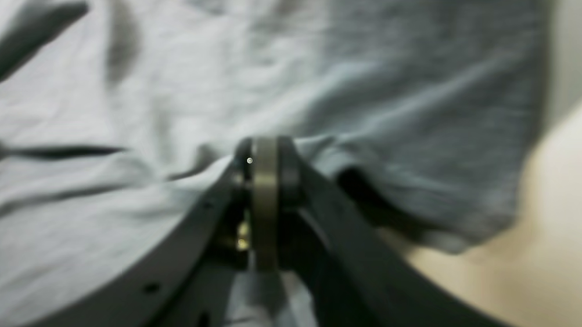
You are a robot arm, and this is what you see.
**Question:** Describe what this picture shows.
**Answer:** A blurry close-up of a black gripper over a rumpled grey cloth, with a pale cream surface visible on the right.

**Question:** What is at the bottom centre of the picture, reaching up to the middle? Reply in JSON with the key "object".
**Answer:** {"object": "black gripper"}

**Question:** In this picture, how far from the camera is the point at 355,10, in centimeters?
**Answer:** The point at 355,10 sits about 21.0 cm away.

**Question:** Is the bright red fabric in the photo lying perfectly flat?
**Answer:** No, the fabric is grey and rumpled.

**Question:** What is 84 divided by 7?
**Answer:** 12

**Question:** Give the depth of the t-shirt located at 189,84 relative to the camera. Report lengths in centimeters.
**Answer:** 23.8 cm.

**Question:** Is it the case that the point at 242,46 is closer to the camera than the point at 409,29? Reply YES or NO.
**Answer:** NO.

